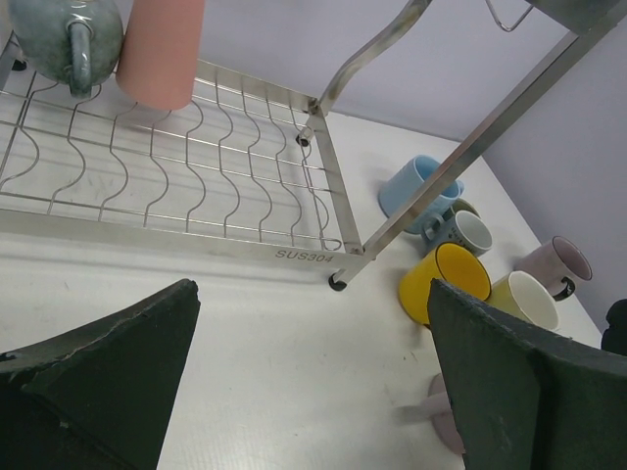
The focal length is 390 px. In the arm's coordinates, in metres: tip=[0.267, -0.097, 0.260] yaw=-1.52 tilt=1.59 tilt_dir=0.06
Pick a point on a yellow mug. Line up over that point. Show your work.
Yellow mug: pixel (452, 263)
Going straight down, the gripper lands at: (180, 431)
Error right in the image ≈ 0.292 m
Error up in the image ≈ 0.227 m
Image right, in the arm's axes = (cos(yaw), sin(yaw)) = (cos(-1.52), sin(-1.52)) = (0.051, -0.999)
Image up, in the arm's axes = (-sin(yaw), cos(yaw)) = (0.999, 0.051)
Move = error right * image right + error up * image up = 0.292 * (0.051, -0.999) + 0.227 * (0.999, 0.051) = (0.242, -0.280) m
Goal = tip + move = (0.267, -0.097) + (0.242, -0.280) = (0.509, -0.377) m
Distance to move = sqrt(0.242^2 + (-0.280)^2) = 0.370 m
Lined up to begin with (within 0.02 m)? 0.370 >= 0.02, so no
